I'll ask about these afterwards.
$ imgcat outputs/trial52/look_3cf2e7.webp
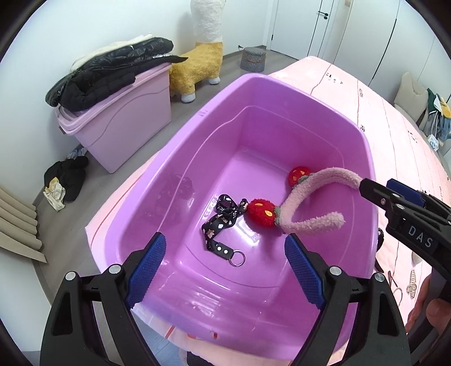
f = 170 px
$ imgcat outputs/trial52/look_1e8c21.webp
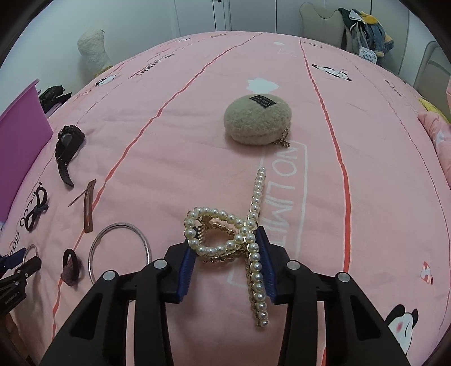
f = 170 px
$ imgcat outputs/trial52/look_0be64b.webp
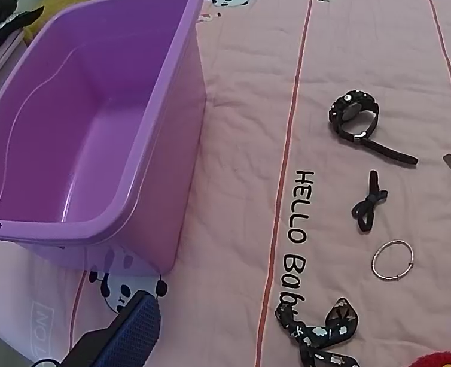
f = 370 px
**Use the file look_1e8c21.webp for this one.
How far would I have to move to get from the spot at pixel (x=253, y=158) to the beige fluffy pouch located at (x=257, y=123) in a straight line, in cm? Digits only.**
3.5

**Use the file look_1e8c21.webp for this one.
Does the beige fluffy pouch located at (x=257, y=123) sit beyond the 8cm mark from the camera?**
yes

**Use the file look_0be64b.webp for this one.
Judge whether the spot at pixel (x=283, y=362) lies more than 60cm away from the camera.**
no

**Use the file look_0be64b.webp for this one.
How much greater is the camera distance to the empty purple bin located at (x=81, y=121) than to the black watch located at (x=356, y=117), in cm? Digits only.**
7.8

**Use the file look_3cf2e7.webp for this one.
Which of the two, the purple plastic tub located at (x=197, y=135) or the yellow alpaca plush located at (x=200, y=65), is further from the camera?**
yellow alpaca plush

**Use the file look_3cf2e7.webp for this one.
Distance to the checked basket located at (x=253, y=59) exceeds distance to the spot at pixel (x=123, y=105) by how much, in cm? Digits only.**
77.2

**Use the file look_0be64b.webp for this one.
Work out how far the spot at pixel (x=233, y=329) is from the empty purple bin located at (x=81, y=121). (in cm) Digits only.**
40.2

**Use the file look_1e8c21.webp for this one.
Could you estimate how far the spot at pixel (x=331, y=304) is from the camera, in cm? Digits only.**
5.7

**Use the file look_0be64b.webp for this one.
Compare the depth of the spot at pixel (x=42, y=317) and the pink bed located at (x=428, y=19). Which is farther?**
pink bed located at (x=428, y=19)

